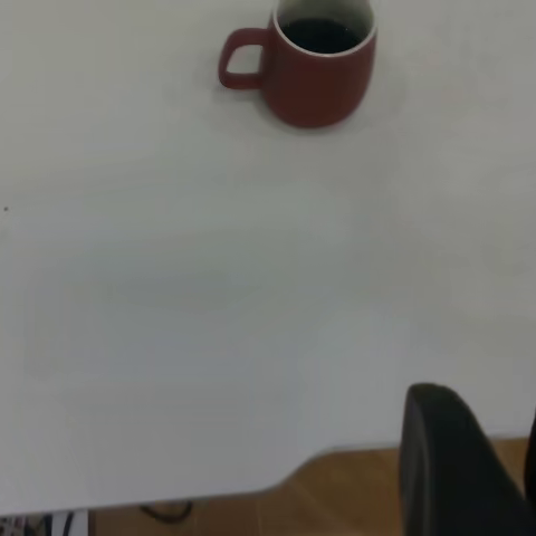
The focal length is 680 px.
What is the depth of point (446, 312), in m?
0.499
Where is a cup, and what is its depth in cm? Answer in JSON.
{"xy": [316, 67], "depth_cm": 50.4}
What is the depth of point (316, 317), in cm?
49.5
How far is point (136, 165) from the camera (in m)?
0.548
